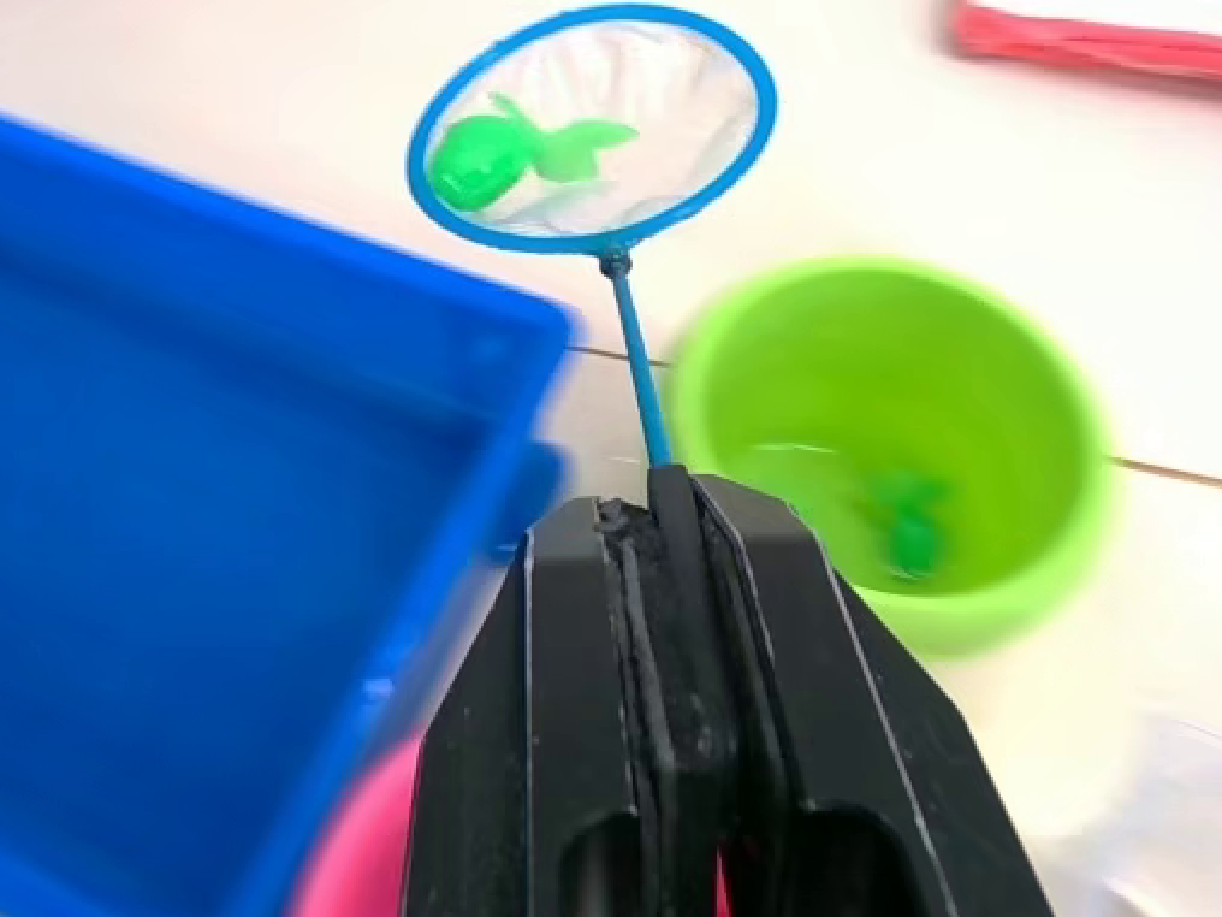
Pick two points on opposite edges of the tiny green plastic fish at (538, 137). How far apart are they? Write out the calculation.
True size ≈ 3.9 cm
Opposite edges: (428, 168), (600, 120)
Size in the image = sqrt((600 - 428)^2 + (168 - 120)^2) = 179 px
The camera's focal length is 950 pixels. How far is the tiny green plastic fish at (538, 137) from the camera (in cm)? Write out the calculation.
Distance from the camera = focal length * true size / size in the image = 950 * 3.9 / 179 = 20.7 cm
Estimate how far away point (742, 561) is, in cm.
7.2
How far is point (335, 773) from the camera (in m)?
0.20
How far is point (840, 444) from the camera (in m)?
0.29
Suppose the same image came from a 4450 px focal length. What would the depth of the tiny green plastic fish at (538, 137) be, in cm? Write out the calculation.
Distance from the camera = focal length * true size / size in the image = 4450 * 3.9 / 179 = 97.0 cm
